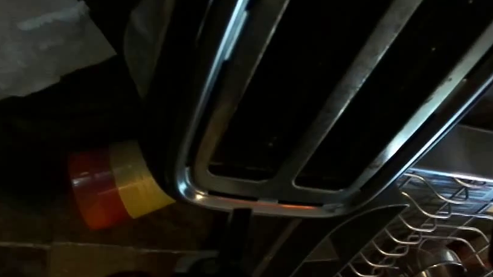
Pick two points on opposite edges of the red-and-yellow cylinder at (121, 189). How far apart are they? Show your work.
True size ≈ 7.5 cm
Opposite edges: (107, 146), (131, 218)
Size in pixels = sqrt((131 - 107)^2 + (218 - 146)^2) = 76 px
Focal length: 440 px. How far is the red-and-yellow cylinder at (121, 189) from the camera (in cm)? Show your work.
Depth = focal length * true size / size in pixels = 440 * 7.5 / 76 = 43.4 cm
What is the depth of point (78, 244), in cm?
54.5
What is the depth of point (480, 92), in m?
0.209
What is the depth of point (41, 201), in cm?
47.5
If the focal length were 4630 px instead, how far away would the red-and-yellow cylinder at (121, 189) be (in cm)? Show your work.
Depth = focal length * true size / size in pixels = 4630 * 7.5 / 76 = 456.9 cm
